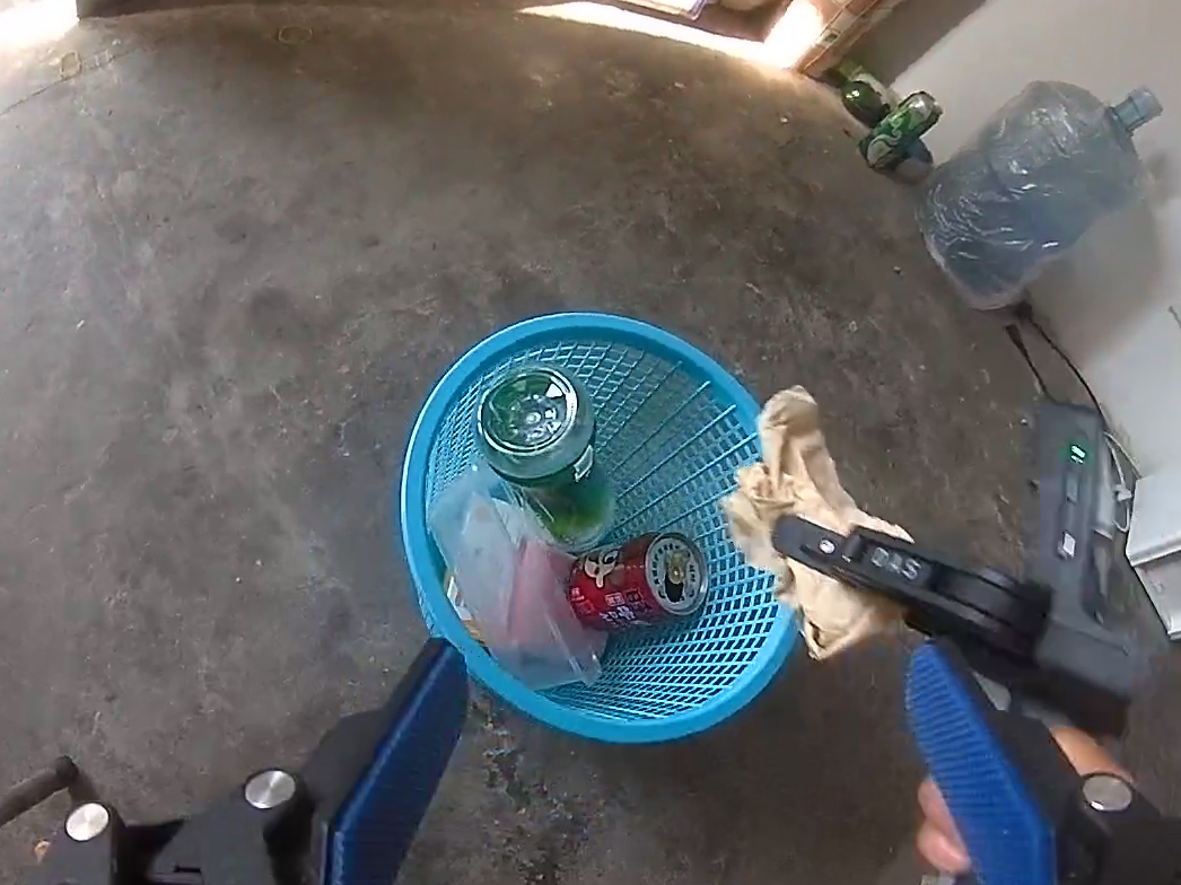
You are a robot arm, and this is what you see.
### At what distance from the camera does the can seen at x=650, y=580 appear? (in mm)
Close to 455 mm.

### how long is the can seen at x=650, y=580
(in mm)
101 mm end to end.

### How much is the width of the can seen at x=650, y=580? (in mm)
Best guess: 57 mm.

